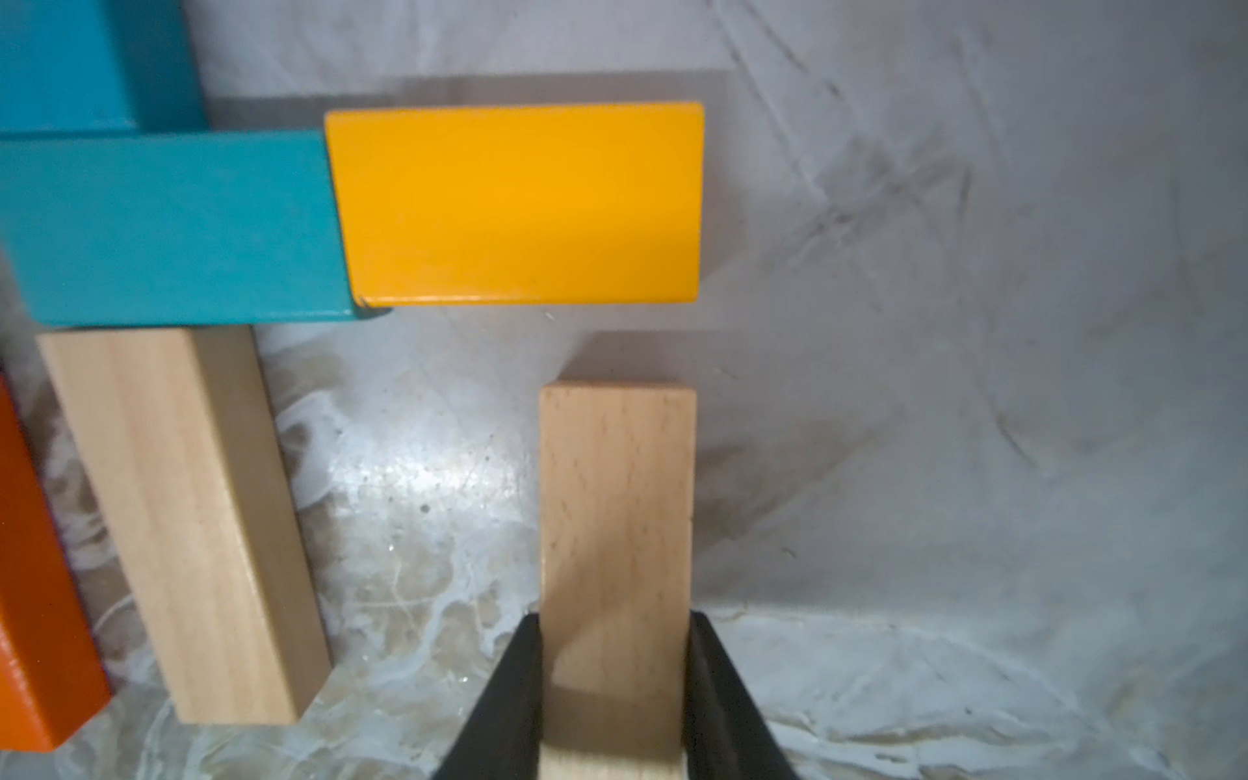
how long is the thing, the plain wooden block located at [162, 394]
88mm.

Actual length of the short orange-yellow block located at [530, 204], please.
60mm.

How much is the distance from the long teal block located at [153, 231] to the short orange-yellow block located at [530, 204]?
65mm.

